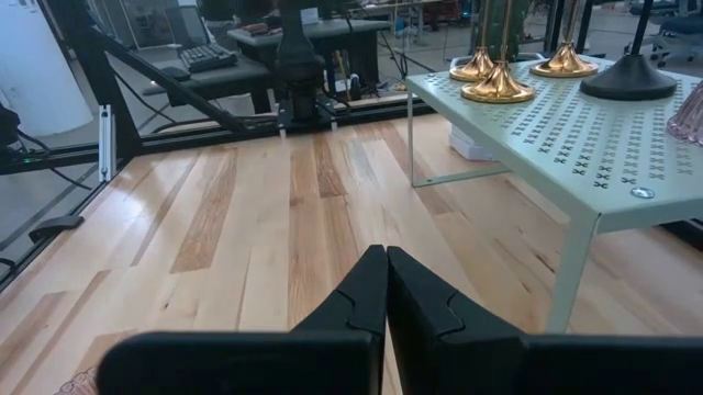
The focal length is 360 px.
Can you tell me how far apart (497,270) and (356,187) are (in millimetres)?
234

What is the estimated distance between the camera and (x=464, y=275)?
350mm

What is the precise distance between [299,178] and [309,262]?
0.21 metres

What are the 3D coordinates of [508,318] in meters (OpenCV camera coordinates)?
(0.132, 0.100, 0.302)

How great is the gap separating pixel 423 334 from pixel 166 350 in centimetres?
4.5

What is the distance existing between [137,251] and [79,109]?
12.524 feet

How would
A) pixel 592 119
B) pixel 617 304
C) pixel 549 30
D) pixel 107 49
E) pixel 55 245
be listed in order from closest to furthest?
1. pixel 592 119
2. pixel 617 304
3. pixel 55 245
4. pixel 107 49
5. pixel 549 30

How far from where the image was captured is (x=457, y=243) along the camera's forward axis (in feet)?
1.29

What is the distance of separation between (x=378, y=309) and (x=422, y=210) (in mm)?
395

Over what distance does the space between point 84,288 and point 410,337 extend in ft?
1.43

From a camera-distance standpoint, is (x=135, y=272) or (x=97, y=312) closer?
(x=97, y=312)

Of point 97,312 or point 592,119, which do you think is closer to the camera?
point 592,119

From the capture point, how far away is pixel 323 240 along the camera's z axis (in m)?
0.42

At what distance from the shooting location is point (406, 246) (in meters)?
0.40

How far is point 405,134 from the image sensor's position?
2.220 ft

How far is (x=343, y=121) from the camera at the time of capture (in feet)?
2.46

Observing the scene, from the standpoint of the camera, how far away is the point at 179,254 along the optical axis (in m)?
0.42

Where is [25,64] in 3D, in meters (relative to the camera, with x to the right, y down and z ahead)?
(-2.795, -1.173, 3.064)

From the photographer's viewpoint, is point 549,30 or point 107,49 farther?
point 549,30

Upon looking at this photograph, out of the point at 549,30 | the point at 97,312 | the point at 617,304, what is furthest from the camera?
the point at 549,30

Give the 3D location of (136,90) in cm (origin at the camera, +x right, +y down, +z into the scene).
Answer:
(-41.2, -21.1, 68.3)

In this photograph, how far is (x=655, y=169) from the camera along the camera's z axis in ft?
0.62

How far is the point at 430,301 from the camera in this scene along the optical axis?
2.74 inches
